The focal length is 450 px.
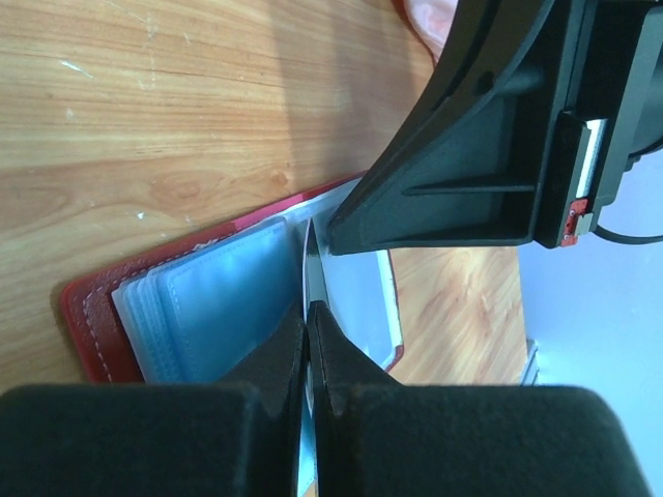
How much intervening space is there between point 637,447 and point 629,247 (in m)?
0.267

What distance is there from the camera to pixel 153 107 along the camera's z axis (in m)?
0.128

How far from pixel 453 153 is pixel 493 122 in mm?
18

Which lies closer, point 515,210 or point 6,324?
point 6,324

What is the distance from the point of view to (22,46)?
3.89 inches

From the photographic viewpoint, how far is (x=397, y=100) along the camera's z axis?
0.270 metres

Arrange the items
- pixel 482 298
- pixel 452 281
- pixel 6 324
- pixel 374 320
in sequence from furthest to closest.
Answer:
pixel 482 298 → pixel 452 281 → pixel 374 320 → pixel 6 324

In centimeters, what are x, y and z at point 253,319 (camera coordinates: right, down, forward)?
(-2.6, 2.3, 14.4)

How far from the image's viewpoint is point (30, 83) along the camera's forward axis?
0.100 m

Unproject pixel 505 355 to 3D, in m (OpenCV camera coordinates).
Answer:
(0.176, 0.109, 0.460)

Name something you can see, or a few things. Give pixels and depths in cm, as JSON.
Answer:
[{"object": "credit card", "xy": [309, 259], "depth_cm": 17.1}, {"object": "dark red cover", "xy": [89, 311], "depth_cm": 10.6}]

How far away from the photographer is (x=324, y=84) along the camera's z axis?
204 millimetres

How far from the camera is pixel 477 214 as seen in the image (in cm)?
18.8

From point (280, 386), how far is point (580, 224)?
145 mm

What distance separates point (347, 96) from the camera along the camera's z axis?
0.221m

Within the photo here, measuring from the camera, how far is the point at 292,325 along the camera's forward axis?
115mm

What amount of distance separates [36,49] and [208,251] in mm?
66

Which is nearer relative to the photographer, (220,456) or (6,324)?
(220,456)
